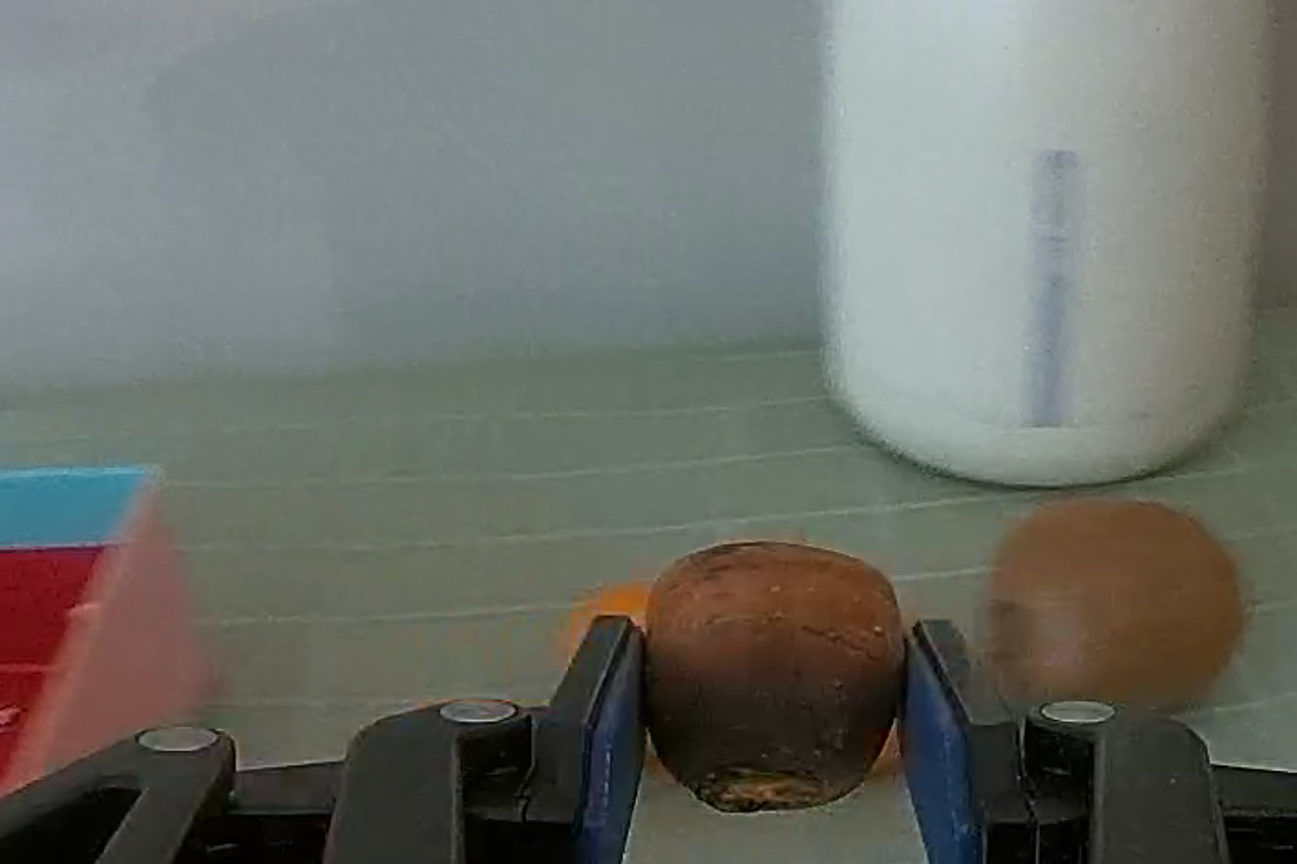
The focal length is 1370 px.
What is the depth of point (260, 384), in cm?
47.0
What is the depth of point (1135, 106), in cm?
34.4
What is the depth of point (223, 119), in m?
0.458
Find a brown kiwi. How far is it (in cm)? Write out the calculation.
Pixel: (771, 649)
Endpoints: (773, 543), (773, 808)
Span in the image = 808 - 543 = 265 px
Physical span ≈ 2.6 cm
Distance = focal length * physical span / span in the image = 1370 * 2.6 / 265 = 13.4 cm
